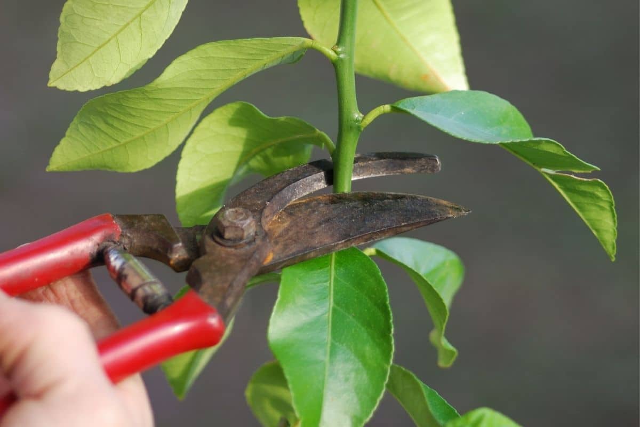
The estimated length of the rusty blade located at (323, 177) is 8.1 centimeters.
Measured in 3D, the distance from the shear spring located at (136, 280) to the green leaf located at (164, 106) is 6.7 centimeters.
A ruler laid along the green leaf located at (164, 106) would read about 10.2 centimeters.
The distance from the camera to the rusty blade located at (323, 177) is 41.6 centimeters.
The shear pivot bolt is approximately 1.4 centimeters in width.
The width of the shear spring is 1.1 centimeters.
